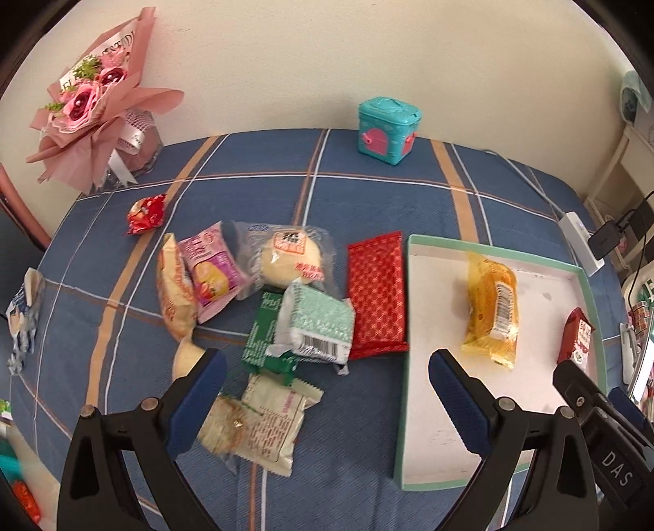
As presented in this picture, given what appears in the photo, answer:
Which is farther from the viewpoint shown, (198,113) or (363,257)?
(198,113)

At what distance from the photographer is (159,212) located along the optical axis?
0.895 ft

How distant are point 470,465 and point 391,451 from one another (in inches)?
3.23

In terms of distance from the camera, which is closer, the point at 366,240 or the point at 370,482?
the point at 370,482

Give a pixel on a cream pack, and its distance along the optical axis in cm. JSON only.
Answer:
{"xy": [268, 425], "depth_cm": 16.9}

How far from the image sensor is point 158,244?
0.921 feet

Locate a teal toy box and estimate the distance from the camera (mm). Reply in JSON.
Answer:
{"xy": [388, 128], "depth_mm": 289}

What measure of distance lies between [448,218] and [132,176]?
0.528 m

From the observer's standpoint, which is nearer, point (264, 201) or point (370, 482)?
point (370, 482)

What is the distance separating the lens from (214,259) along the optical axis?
0.738 feet

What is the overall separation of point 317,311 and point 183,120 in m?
0.498

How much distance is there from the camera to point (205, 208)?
0.999 feet

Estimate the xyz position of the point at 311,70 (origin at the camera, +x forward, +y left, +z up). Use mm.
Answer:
(309, 24, 350)

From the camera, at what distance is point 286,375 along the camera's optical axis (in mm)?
186

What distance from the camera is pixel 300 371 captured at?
0.677ft

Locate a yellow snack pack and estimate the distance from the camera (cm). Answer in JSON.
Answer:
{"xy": [493, 304], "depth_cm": 18.1}

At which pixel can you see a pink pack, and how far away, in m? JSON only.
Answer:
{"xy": [215, 271], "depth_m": 0.218}

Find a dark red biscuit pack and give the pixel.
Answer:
(576, 336)

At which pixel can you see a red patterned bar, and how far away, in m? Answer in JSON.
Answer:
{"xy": [377, 294], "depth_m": 0.216}

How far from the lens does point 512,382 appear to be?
7.27 inches

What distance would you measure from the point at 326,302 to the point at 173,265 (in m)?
0.152

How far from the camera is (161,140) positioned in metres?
0.413

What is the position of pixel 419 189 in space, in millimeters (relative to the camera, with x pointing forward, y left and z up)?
(308, -128, 124)
